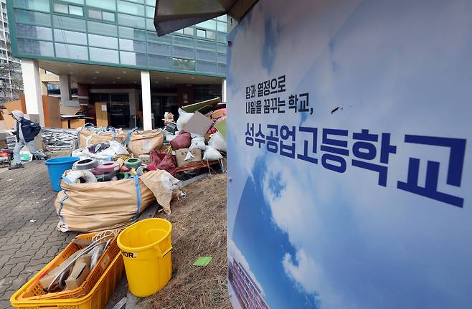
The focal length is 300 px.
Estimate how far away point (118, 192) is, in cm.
302.9
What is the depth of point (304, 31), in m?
1.301
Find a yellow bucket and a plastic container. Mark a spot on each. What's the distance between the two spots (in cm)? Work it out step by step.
Yellow bucket: at (147, 255), depth ≈ 209.7 cm
Plastic container: at (85, 286), depth ≈ 202.1 cm
Offset in the image plane ≈ 43.2 cm
Depth offset = 209.7 - 202.1 = 7.6 cm
Total distance = √(offset in the image plane² + depth offset²) = √(43.2² + 7.6²) = 43.9 cm
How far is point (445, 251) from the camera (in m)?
1.005
